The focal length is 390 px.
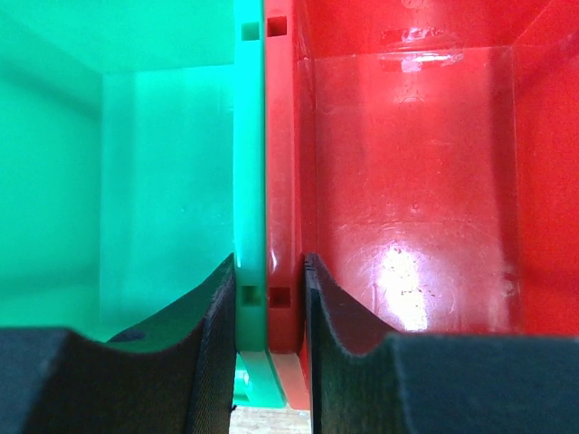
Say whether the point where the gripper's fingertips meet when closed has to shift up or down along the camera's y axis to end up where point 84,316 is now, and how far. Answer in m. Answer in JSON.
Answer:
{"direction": "down", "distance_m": 0.034}

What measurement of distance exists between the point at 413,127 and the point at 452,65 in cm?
3.6

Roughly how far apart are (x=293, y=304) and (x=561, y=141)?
0.427 ft

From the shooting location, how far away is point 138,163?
216 millimetres

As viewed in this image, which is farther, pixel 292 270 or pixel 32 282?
pixel 32 282

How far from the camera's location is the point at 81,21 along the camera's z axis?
17.6 cm

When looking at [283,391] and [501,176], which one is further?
[501,176]

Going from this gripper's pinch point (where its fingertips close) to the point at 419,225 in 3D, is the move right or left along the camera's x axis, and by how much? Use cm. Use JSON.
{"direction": "right", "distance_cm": 7.0}

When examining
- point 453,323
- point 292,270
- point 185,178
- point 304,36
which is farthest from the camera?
point 185,178

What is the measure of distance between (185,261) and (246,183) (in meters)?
0.097

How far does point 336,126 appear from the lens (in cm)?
20.0

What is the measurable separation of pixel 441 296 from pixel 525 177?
0.068m

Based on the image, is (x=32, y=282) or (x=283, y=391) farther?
(x=32, y=282)

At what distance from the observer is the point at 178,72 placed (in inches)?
8.47

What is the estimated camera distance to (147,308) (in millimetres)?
211

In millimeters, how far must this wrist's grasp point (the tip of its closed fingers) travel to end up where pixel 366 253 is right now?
63

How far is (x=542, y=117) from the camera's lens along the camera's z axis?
17.0cm

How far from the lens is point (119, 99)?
0.219 m

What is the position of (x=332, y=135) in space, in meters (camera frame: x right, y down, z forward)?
(0.022, -0.042, 0.200)

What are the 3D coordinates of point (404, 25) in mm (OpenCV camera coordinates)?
(54, -90, 180)

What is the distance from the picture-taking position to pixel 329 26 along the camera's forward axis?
0.181 meters

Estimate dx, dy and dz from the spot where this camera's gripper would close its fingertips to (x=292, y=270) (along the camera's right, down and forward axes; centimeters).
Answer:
(0.7, -0.1, -2.5)

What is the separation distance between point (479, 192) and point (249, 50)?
0.129 metres

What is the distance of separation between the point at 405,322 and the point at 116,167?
175 mm

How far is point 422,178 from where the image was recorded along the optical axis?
19.3 centimetres

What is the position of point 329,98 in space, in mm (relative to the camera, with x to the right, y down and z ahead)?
(21, -62, 201)

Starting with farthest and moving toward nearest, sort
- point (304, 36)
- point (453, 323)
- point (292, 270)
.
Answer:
point (453, 323) > point (304, 36) > point (292, 270)
